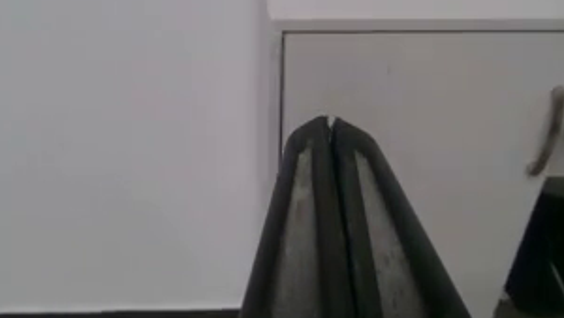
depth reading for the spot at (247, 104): 801 mm
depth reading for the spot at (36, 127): 813 mm
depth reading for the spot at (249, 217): 916 mm
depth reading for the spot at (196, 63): 764 mm
